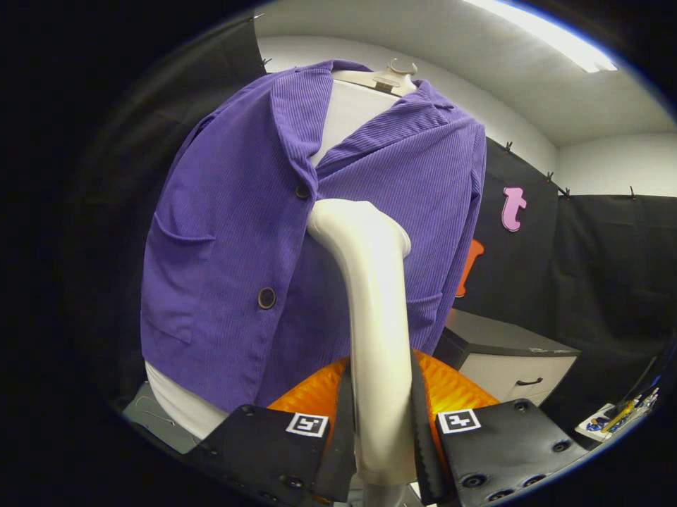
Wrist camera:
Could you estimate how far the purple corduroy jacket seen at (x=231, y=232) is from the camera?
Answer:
0.223 metres
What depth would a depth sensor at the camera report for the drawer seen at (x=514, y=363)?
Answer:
0.282 metres
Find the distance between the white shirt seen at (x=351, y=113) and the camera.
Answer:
0.256 metres
